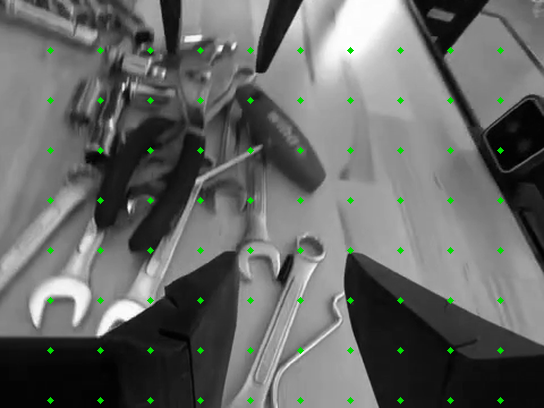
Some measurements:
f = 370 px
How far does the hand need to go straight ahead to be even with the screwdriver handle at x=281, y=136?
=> 119 millimetres.
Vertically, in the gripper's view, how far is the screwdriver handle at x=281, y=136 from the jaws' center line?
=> 21 millimetres up.
